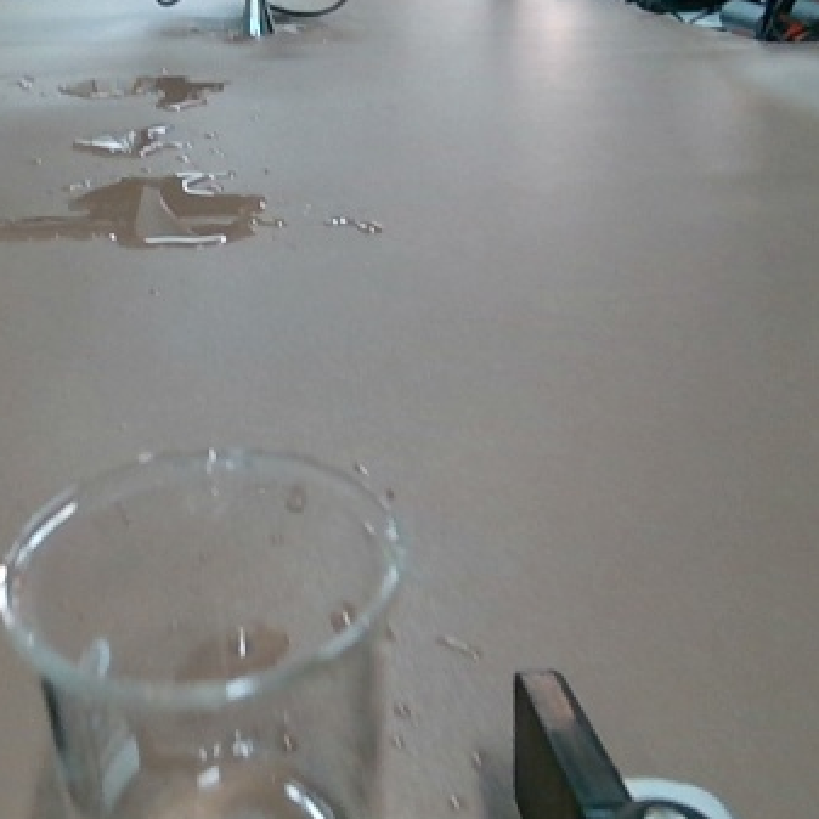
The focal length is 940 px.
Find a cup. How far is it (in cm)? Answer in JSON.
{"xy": [193, 601], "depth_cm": 20.3}
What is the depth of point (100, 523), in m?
0.229
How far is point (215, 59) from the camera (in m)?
0.872
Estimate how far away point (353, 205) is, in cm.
45.4
